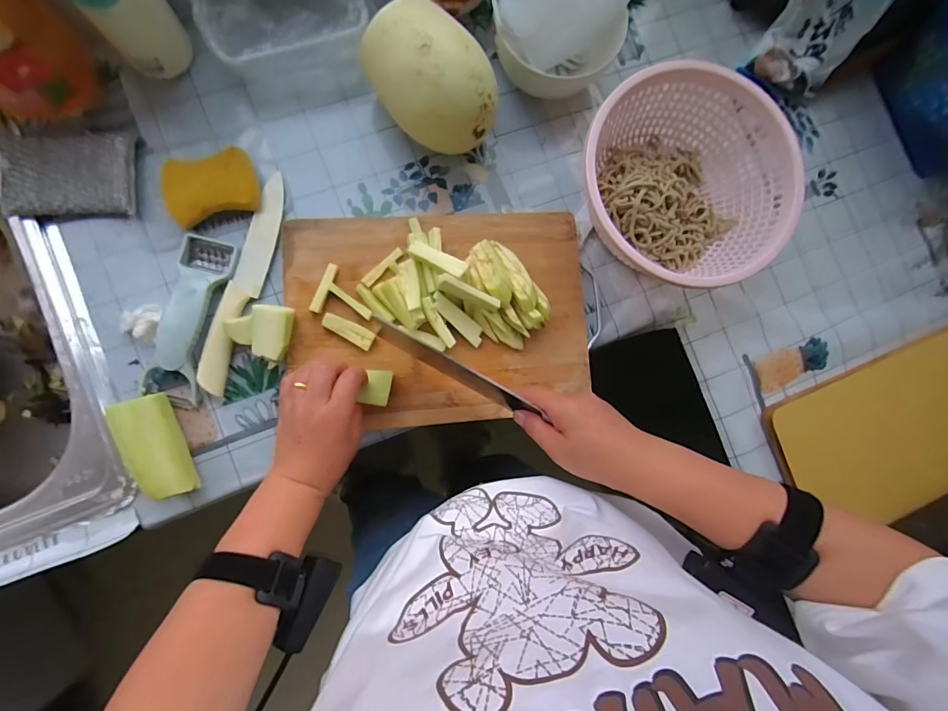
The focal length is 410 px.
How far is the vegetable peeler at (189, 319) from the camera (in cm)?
44.1
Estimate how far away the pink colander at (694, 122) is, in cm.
48.2
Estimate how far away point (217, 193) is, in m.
0.44
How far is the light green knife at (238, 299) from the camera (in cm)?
45.3
